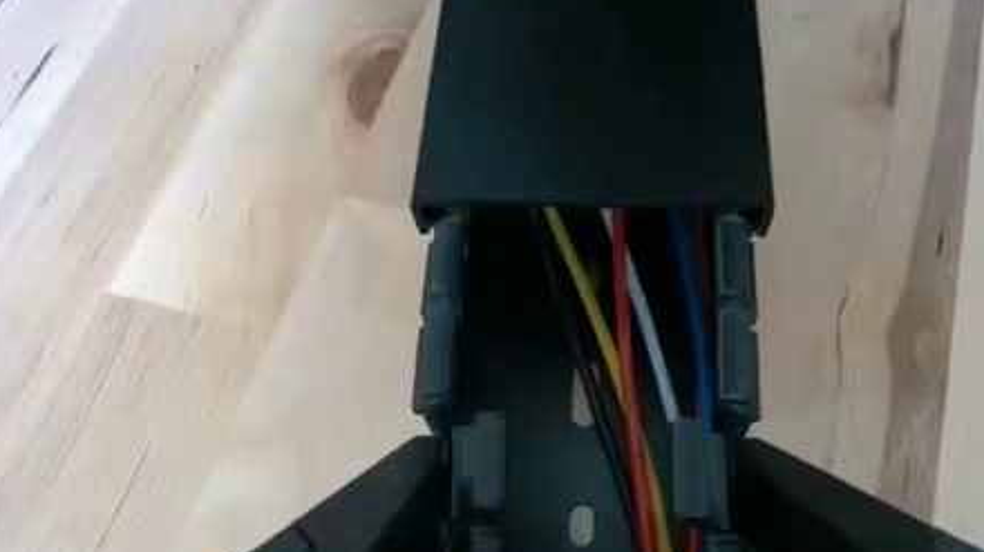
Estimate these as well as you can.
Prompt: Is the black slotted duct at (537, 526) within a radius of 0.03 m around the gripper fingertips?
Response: Yes.

